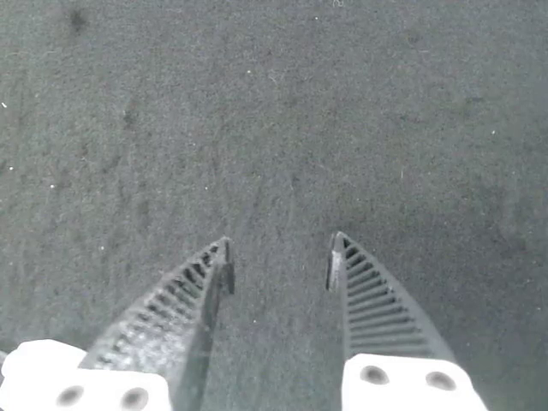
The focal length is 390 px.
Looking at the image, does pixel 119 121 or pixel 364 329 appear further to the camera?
pixel 119 121

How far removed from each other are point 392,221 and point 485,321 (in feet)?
0.18

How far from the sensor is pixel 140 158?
7.90 inches

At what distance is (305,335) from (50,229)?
0.14m

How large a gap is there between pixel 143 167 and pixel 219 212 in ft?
0.16

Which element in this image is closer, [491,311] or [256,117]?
[491,311]

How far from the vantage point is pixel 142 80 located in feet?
0.70

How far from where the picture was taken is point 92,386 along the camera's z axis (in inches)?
2.90

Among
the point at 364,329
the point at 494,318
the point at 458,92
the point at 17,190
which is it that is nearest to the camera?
the point at 364,329

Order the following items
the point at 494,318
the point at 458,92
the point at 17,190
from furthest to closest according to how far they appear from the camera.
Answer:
the point at 17,190 > the point at 458,92 > the point at 494,318

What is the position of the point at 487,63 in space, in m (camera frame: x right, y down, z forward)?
(0.105, -0.065, 0.188)

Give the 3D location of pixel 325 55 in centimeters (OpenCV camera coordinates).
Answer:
(2.9, -7.4, 20.1)

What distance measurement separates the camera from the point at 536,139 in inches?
6.89

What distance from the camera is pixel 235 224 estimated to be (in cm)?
18.4

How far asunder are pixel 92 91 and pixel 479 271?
21.3 cm

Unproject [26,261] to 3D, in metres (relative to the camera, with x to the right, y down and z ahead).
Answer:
(-0.121, 0.031, 0.194)

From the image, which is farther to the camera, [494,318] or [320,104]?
[320,104]

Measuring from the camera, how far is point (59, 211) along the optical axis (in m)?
0.20

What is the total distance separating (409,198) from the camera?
0.577 ft

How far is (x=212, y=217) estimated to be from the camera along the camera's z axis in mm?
187

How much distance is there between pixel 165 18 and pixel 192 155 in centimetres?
8.7

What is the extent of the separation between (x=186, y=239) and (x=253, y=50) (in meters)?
0.11

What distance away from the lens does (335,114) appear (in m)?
0.19
